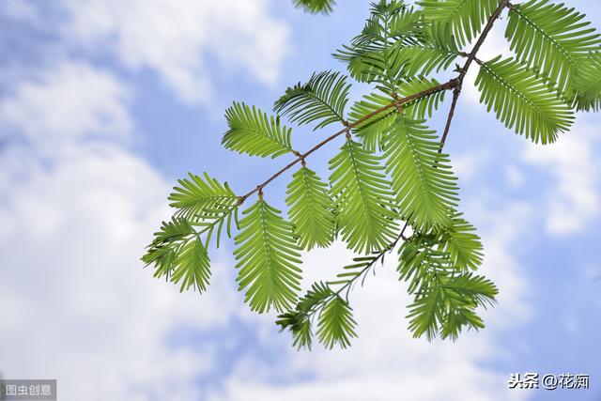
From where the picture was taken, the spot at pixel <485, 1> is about 69 cm away.
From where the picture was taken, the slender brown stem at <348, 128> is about 66 cm away.
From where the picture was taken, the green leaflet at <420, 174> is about 64 cm away.
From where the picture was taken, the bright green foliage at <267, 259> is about 65 cm away.
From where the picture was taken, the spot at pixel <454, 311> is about 64 cm away.
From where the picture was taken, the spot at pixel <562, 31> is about 68 cm away.
